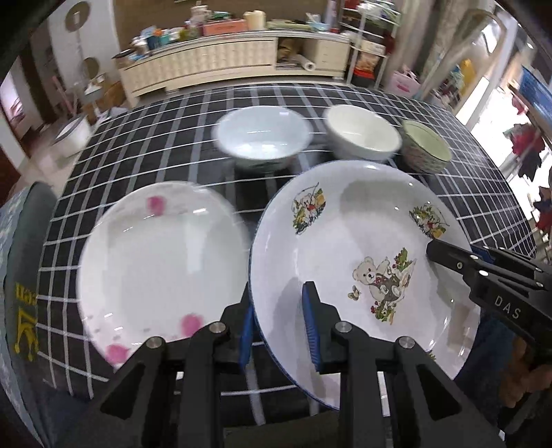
Prompt: is the camera less than 10 inches away from the teddy-bear plate @ 348,241
Response: yes

Prompt: is the camera less than 15 inches away from the pink-flowered plate @ 155,268
Response: yes

Prompt: is the camera less than 8 inches away from the point at 450,228
Response: yes

Prompt: is the camera less than 30 inches away from the cream sideboard @ 203,65
Response: no

Prompt: is the camera less than 8.4 inches away from the point at 441,292
Response: yes

Prompt: is the camera less than 4 inches away from the point at 185,283
Response: no

Prompt: How far away does the point at 173,197 sit from the point where this was shot? Reply in plain English.
Response: Looks like 7.5 inches.

Prompt: Depth of the point at 264,127 from the viewer? Reply in plain English.
Response: 10.3 inches.

